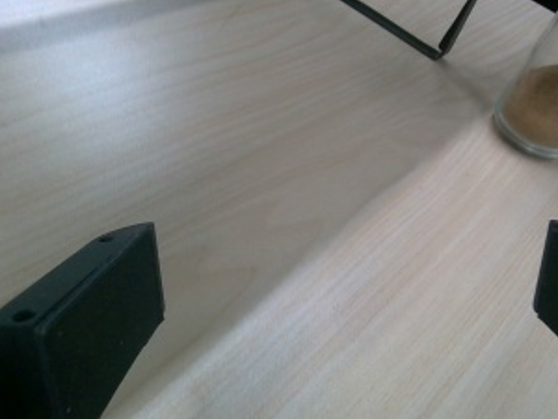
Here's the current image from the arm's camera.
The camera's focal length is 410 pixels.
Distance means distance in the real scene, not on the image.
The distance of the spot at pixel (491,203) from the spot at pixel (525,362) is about 82 mm.
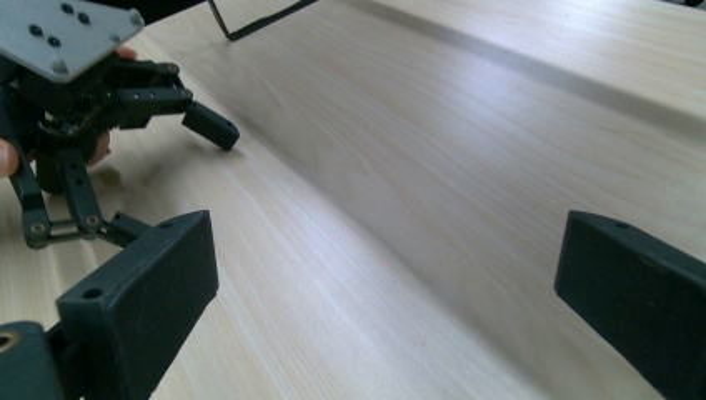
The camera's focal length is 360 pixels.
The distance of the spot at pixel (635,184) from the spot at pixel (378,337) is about 170 mm.
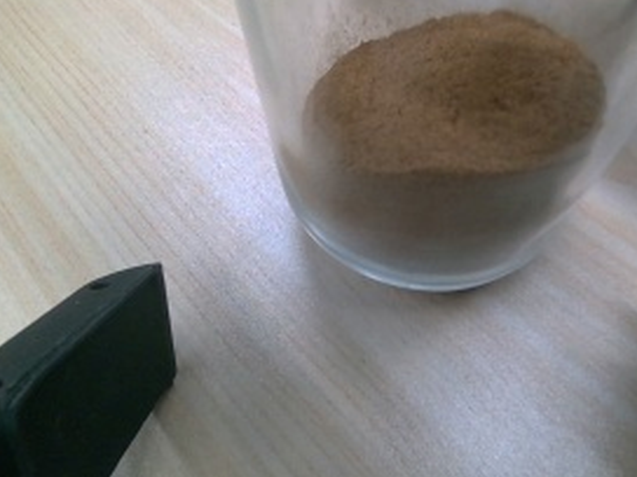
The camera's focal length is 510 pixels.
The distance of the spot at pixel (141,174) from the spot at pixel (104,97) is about 37 mm.
